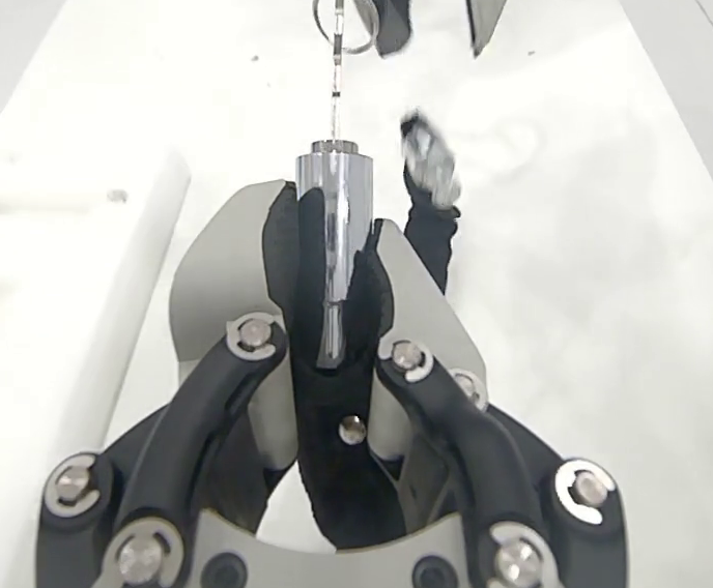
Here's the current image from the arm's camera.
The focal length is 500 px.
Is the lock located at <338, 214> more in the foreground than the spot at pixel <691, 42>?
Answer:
yes
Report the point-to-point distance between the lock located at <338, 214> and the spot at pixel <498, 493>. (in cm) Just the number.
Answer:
6.9
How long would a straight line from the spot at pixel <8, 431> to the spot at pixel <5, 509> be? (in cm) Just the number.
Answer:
4.2
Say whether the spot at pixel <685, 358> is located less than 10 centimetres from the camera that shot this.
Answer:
no
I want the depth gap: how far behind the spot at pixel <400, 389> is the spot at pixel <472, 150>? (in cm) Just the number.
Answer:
29.4
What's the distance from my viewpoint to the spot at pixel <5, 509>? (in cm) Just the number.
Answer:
24.1
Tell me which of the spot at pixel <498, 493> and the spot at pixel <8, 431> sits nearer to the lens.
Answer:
spot at pixel <498, 493>
